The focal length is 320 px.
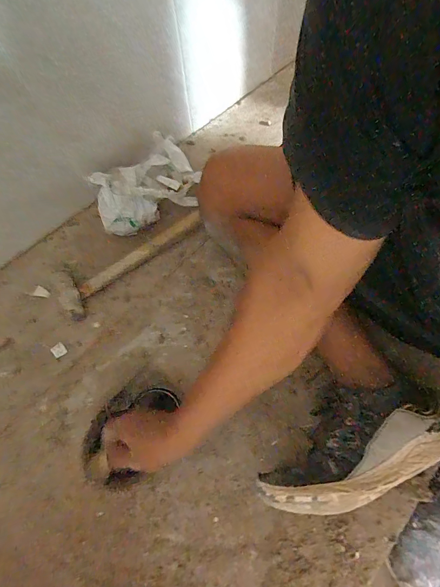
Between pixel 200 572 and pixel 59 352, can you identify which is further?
pixel 59 352

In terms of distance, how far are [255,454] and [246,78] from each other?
0.78 meters

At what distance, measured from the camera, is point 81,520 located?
1.458 ft

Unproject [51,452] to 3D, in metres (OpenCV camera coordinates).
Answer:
(-0.246, 0.232, 0.476)

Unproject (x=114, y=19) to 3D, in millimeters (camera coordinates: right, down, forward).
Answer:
(-144, -375, 433)

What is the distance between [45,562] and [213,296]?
0.42m

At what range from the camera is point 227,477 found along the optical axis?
0.45 m

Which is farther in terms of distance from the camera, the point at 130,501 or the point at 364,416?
the point at 130,501

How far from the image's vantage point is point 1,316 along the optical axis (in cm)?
54.6

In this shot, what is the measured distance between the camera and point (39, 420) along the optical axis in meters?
0.49

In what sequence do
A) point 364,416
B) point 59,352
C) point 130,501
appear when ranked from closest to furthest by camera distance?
point 364,416 → point 130,501 → point 59,352

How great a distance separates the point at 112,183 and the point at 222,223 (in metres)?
0.19

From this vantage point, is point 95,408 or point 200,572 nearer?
point 200,572

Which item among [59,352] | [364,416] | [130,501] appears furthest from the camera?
[59,352]

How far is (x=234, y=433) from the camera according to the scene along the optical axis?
477mm

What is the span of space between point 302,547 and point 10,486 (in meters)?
0.41

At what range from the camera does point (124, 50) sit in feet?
1.64

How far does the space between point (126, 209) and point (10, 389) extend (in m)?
0.33

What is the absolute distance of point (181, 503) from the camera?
442 millimetres

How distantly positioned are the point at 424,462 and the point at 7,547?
54.4 cm

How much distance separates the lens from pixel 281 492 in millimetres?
357

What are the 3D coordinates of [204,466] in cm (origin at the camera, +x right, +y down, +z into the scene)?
(-2.2, 24.4, 45.6)

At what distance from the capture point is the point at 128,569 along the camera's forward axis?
0.42m
